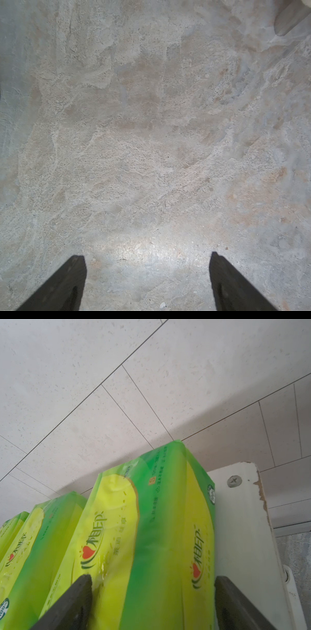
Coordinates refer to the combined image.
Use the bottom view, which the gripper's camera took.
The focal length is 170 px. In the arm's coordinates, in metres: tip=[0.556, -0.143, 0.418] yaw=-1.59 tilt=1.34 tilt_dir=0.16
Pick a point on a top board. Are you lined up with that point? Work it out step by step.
Top board: at (242, 520)
Where the gripper would land, going straight down: (153, 583)
Offset right in the image: about 0.050 m
Offset up in the image: about 0.045 m
Image right, in the arm's axes = (cos(yaw), sin(yaw)) = (cos(-1.59), sin(-1.59)) = (-0.019, -1.000)
Image up, in the arm's axes = (-sin(yaw), cos(yaw)) = (1.000, -0.019)
Move = offset right * image right + offset up * image up = 0.050 * (-0.019, -1.000) + 0.045 * (1.000, -0.019) = (0.044, -0.051) m
Target = tip + move = (0.556, -0.143) + (0.044, -0.051) = (0.600, -0.194) m
Length of the move = sqrt(0.044^2 + (-0.051)^2) = 0.067 m
Lined up (within 0.02 m)? 0.067 >= 0.02, so no
